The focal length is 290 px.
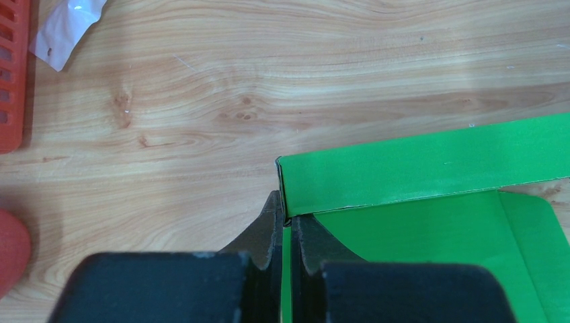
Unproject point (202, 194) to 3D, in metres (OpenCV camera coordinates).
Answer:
(-0.058, 0.020, 0.194)

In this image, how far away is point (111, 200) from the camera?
0.655 feet

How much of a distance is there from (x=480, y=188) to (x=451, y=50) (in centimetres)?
12.3

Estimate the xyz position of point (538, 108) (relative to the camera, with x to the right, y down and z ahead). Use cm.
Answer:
(15.3, -3.4, 17.8)

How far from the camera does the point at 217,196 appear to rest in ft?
0.631

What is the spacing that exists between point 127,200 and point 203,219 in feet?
0.184

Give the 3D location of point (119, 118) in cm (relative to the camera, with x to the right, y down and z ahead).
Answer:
(-12.2, -3.2, 20.6)

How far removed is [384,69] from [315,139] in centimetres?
6.5

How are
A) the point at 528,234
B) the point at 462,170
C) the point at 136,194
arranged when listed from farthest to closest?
the point at 136,194 > the point at 528,234 > the point at 462,170

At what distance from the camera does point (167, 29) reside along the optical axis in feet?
0.687

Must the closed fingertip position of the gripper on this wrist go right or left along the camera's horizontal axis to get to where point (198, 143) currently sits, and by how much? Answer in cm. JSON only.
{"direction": "left", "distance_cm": 6.1}

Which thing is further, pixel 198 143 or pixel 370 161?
pixel 198 143

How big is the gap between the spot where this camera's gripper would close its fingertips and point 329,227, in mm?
47

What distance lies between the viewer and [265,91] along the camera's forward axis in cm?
19.7

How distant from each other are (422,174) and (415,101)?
0.316 feet

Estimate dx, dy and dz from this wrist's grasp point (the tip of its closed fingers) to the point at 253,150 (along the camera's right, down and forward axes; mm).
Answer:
(-23, -27, 44)

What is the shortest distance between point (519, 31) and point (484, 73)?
35mm

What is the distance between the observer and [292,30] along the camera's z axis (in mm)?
200

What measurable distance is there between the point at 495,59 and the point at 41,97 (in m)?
0.318

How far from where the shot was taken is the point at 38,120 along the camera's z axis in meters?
0.212

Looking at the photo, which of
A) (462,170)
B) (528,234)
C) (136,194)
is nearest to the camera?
(462,170)

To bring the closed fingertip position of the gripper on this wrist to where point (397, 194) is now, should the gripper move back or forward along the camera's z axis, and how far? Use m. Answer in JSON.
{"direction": "back", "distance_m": 0.043}

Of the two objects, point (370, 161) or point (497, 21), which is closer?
point (370, 161)

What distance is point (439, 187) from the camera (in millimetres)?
105

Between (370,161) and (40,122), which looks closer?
(370,161)

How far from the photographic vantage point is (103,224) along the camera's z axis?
19.8 cm

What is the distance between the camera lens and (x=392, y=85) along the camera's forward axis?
18.8 centimetres
